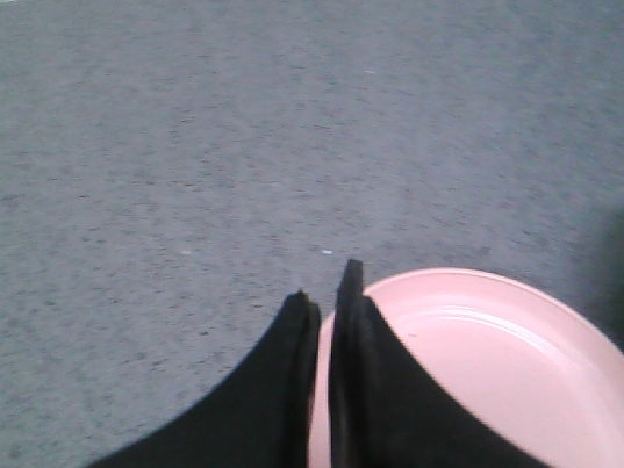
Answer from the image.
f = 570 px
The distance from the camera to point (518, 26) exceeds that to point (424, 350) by 0.182 meters.
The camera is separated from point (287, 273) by 0.376 meters.
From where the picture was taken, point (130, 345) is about 0.351 meters away.
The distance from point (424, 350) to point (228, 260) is 0.139 meters.
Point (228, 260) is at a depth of 0.382 meters.
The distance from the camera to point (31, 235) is 0.398 meters.
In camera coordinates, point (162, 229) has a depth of 0.398 meters.
